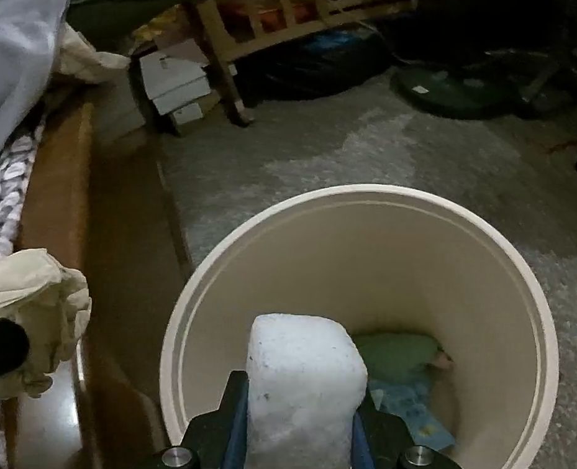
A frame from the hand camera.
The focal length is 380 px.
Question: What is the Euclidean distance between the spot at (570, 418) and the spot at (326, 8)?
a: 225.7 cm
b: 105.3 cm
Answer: b: 105.3 cm

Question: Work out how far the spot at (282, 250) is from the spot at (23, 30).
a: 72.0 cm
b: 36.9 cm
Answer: b: 36.9 cm

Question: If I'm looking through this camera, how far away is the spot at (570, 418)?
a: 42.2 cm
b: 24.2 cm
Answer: a: 42.2 cm

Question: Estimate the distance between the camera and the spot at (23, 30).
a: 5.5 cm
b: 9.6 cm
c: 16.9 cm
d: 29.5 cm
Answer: d: 29.5 cm

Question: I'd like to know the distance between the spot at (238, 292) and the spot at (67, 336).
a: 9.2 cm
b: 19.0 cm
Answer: b: 19.0 cm

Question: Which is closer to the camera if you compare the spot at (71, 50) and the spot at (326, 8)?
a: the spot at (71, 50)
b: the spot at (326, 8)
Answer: a: the spot at (71, 50)

